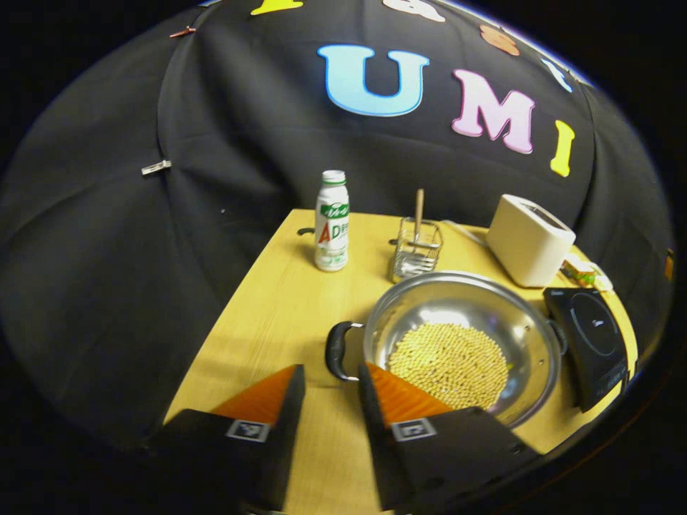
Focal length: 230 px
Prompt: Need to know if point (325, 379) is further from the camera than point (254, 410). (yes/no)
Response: Yes.

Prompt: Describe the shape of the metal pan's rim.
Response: The metal pan's rim is round.

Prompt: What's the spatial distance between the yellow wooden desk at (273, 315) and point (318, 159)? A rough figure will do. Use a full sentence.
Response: The yellow wooden desk at (273, 315) and point (318, 159) are 538mm apart.

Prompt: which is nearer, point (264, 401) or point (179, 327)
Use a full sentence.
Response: In the comparison between point (264, 401) and point (179, 327), the closer to the camera is point (264, 401).

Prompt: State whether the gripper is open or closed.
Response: It is open.

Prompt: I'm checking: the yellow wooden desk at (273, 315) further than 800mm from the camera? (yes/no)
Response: No.

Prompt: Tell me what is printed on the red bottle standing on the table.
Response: The bottle is white rather than red, and its label has lettering that starts with a red "A".

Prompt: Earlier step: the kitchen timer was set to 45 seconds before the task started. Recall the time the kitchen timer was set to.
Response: 45 seconds

